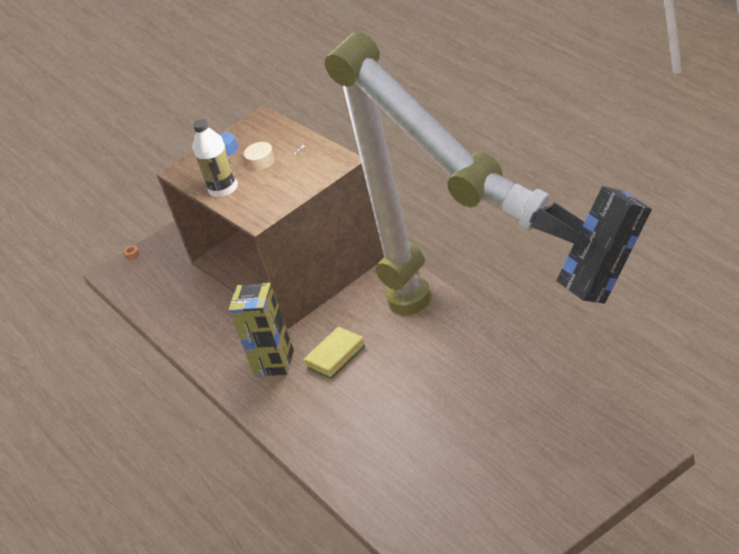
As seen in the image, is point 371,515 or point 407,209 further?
point 407,209

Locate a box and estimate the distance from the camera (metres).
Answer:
[605, 246], 2.787 metres

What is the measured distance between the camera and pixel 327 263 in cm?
334.4

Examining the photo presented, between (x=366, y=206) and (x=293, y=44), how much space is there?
2538 millimetres

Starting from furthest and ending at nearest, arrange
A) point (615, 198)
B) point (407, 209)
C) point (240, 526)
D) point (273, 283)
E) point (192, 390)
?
point (407, 209) > point (192, 390) > point (240, 526) > point (273, 283) > point (615, 198)

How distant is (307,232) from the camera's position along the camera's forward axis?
327.1 centimetres

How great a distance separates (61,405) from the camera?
4.538 meters

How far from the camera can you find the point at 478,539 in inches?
109.92

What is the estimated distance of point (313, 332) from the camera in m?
3.318

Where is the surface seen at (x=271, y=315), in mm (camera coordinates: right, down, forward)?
(-196, 77, 3163)

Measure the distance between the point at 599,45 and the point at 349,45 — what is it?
2.573 m

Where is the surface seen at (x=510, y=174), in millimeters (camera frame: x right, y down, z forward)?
(434, -315, 4884)

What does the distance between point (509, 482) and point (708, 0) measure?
9.707 ft

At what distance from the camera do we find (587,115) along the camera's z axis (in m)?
5.028

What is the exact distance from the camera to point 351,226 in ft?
10.982

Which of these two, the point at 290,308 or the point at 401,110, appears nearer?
the point at 401,110

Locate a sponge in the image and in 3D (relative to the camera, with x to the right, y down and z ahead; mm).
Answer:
(334, 353), at (-70, 154, 3212)

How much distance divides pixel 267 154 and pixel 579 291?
0.839 m

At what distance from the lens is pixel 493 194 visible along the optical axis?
285.9cm
